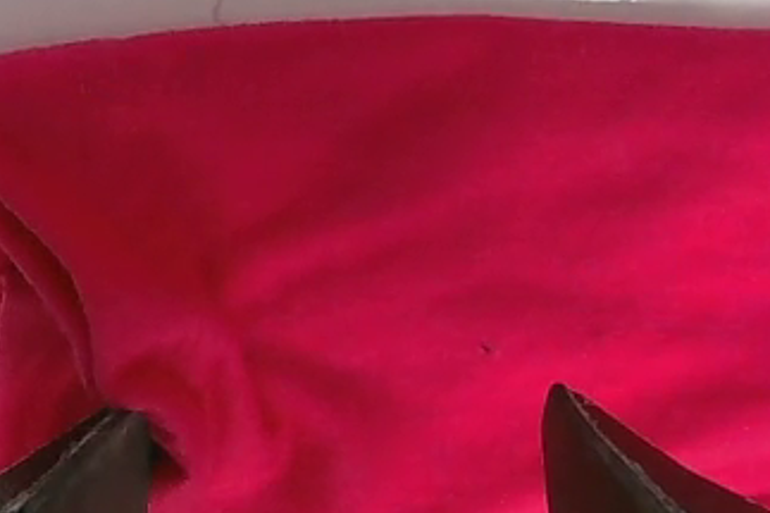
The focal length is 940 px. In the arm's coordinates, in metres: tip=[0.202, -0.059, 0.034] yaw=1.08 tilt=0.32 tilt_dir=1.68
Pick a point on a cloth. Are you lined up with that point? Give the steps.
Cloth: at (325, 246)
Where the gripper would land: (310, 328)
Error right in the image ~ 0.003 m
Error up in the image ~ 0.018 m
Image right, in the arm's axes = (cos(yaw), sin(yaw)) = (cos(1.08), sin(1.08)) = (0.471, 0.882)
Image up, in the arm's axes = (-sin(yaw), cos(yaw)) = (-0.882, 0.471)
Move = error right * image right + error up * image up = 0.003 * (0.471, 0.882) + 0.018 * (-0.882, 0.471) = (-0.014, 0.011) m
New position = tip + move = (0.202, -0.059) + (-0.014, 0.011) = (0.188, -0.048) m
Distance to move = sqrt((-0.014)**2 + 0.011**2) = 0.018 m
Lined up (within 0.02 m)? 0.018 < 0.02, so yes
